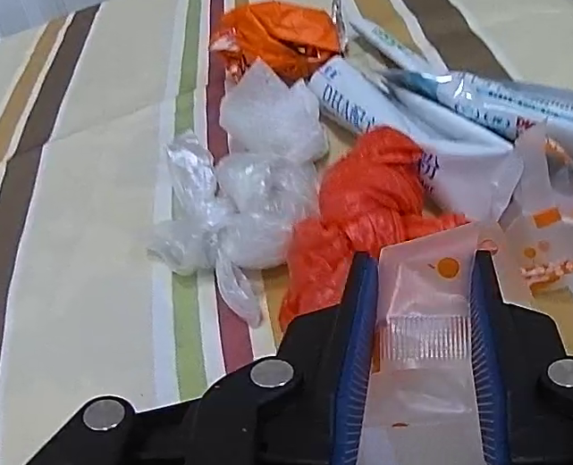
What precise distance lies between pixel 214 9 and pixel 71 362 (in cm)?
30.1

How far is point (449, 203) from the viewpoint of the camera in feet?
0.686

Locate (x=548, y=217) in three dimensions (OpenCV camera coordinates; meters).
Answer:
(0.088, -0.003, 0.171)

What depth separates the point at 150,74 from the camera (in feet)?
1.199

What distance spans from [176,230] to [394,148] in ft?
0.322

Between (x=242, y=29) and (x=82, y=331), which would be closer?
(x=82, y=331)

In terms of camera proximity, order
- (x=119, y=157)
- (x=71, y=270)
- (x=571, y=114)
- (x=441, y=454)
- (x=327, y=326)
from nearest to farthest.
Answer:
1. (x=327, y=326)
2. (x=441, y=454)
3. (x=571, y=114)
4. (x=71, y=270)
5. (x=119, y=157)

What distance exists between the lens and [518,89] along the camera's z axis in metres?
0.219

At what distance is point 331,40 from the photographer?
0.274 meters

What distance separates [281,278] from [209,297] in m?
0.032

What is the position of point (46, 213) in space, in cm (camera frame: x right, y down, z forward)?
(-13.8, -0.5, 29.3)

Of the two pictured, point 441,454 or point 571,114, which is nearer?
point 441,454

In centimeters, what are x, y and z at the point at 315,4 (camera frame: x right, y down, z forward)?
(1.7, -16.5, 37.8)

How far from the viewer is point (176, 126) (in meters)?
0.316

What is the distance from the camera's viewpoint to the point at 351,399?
83 millimetres

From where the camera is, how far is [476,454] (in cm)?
16.0

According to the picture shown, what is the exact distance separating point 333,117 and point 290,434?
208mm

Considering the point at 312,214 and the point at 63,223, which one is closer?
the point at 312,214

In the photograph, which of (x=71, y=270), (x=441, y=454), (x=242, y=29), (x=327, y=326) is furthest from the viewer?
(x=242, y=29)

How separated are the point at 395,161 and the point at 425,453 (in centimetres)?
10.4

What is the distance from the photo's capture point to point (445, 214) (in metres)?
0.191

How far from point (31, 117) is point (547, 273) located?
353 millimetres

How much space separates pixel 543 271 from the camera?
0.178 m
